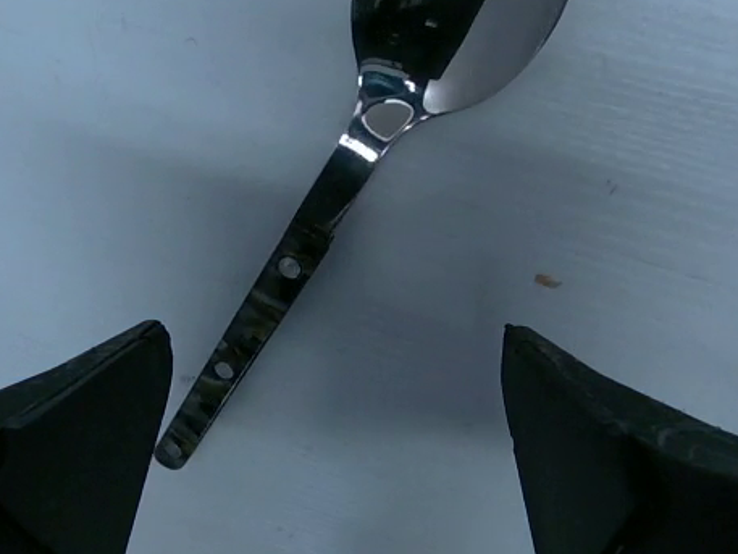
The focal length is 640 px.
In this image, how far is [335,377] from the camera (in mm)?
202

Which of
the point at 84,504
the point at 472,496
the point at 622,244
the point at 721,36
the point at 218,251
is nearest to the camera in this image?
the point at 84,504

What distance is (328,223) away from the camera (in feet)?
0.55

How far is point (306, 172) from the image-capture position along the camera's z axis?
0.562 ft

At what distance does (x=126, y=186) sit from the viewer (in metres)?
0.19

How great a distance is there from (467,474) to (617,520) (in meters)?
0.13

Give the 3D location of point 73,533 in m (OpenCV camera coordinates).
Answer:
(-0.047, 0.041, 0.099)

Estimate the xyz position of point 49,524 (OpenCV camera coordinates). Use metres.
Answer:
(-0.047, 0.036, 0.092)

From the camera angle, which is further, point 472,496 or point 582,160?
point 472,496

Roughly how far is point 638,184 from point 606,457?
0.09m

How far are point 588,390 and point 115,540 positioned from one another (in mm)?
89

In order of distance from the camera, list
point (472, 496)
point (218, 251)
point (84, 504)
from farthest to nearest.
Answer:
point (472, 496), point (218, 251), point (84, 504)

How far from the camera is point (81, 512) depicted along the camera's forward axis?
0.336 ft

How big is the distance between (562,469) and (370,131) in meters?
0.09

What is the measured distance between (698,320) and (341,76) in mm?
112

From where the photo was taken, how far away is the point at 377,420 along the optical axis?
20.6 cm

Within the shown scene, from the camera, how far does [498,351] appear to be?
185 mm

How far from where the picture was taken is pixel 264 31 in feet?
0.51

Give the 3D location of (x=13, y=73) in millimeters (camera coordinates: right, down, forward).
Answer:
(-101, -58, 176)

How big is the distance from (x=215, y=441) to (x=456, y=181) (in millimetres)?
131

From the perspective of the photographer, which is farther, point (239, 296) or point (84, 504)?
point (239, 296)

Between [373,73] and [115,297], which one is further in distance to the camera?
[115,297]

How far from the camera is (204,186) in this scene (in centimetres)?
18.0
